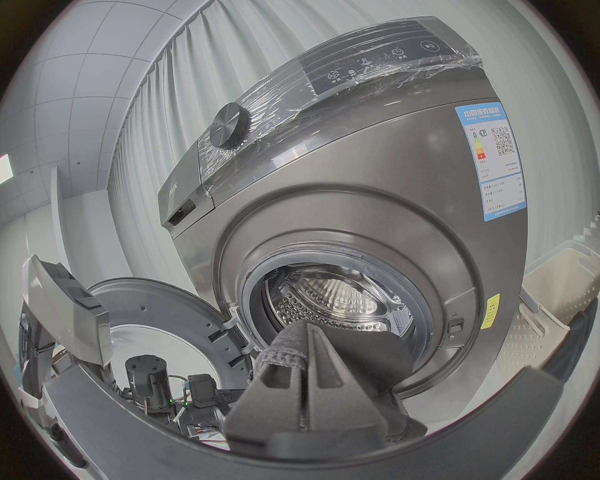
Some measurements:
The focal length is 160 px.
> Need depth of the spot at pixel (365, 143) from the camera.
13.1 centimeters
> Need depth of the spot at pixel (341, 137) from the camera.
13.6 centimeters
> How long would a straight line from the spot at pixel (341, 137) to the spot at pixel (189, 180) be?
24.2 centimeters
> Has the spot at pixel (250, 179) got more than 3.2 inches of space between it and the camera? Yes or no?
yes
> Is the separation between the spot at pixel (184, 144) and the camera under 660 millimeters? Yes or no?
no
